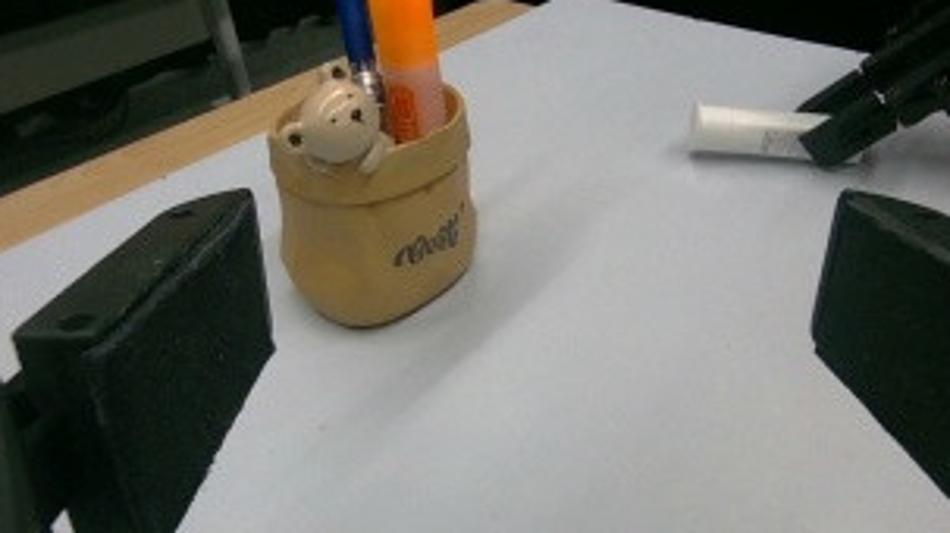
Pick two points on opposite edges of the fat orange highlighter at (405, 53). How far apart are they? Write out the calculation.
True size ≈ 2.5 cm
Endpoints: (376, 58), (438, 49)
Size in the image = √((438 − 376)² + (58 − 49)²) = 63 px
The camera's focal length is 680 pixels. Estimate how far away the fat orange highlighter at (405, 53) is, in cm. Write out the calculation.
Depth = focal length × true size / size in the image = 680 × 2.5 / 63 = 27.0 cm
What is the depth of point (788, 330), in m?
0.271
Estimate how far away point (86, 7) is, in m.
1.806
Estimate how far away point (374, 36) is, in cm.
27.2
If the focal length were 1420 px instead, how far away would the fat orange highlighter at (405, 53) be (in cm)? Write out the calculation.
Depth = focal length × true size / size in the image = 1420 × 2.5 / 63 = 56.3 cm
